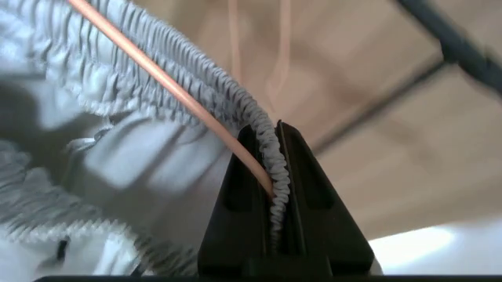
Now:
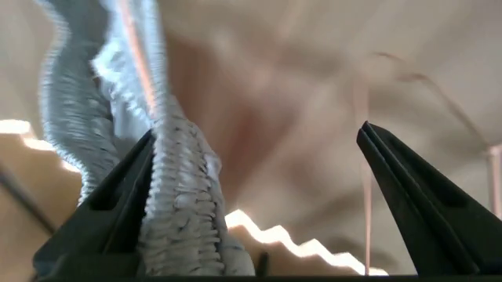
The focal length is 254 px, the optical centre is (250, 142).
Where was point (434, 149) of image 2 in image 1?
[321, 84]
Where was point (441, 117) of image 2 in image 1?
[322, 52]
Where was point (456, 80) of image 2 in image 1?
[327, 16]
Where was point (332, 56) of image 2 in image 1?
out of view
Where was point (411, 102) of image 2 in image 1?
[300, 34]
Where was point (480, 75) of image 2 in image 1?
[340, 14]
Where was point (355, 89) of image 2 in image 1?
[261, 16]
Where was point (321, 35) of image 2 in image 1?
out of view
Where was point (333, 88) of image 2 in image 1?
[245, 13]
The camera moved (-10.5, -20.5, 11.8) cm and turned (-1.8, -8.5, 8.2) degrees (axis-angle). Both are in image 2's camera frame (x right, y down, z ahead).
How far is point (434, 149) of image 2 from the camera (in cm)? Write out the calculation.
Match in image 1: (321, 84)
Lens distortion: small
Corrected for the turn = (321, 84) rotated by (1.8, 8.5, -8.2) degrees = (354, 59)
Shift in y = 59 - 149 = -90 px
Pixels from centre = 59 - 142 = -83 px
Depth = (focal length * move down - pixels from centre * move ahead) / shift = (254 * (-20.5) - (-83) * 11.8) / (-90) = (-5207 - (-979.4)) / (-90) = -4227.6 / (-90) = 47.0 cm
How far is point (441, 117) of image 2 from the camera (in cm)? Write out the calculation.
Match in image 1: (322, 52)
Lens distortion: small
Corrected for the turn = (322, 52) rotated by (1.8, 8.5, -8.2) degrees = (350, 25)
Shift in y = 25 - 117 = -92 px
Pixels from centre = 25 - 142 = -117 px
Depth = (focal length * move down - pixels from centre * move ahead) / shift = (254 * (-20.5) - (-117) * 11.8) / (-92) = (-5207 - (-1380.6)) / (-92) = -3826.4 / (-92) = 41.6 cm
